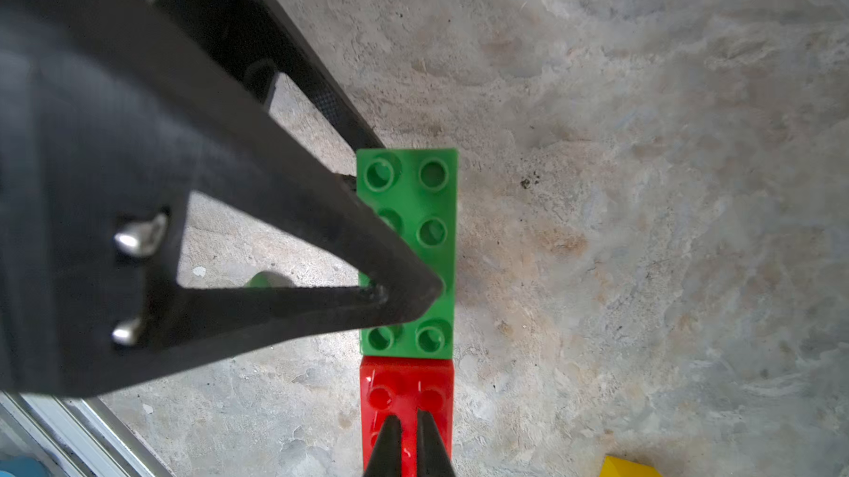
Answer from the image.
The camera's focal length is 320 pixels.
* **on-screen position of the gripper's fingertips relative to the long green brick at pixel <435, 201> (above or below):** Below.
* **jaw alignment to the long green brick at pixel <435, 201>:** Right by 0.3 inches, then up by 2.2 inches.
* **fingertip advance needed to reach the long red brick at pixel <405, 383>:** 0.5 inches.
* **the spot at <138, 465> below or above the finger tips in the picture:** Below.
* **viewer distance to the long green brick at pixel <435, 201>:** 3.9 inches.
